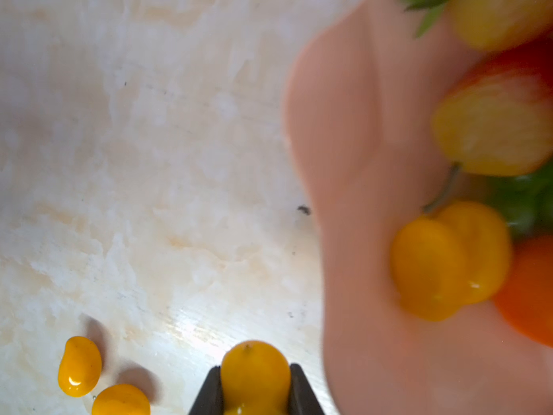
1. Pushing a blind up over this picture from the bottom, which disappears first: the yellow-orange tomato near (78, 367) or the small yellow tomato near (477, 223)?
the yellow-orange tomato
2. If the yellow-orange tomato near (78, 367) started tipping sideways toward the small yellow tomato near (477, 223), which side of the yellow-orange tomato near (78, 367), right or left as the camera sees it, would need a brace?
right
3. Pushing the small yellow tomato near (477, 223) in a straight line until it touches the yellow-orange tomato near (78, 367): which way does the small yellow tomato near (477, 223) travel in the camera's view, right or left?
left
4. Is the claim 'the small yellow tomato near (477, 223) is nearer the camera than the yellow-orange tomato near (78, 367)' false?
no
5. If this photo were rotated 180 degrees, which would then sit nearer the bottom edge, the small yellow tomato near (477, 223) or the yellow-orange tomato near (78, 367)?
the small yellow tomato
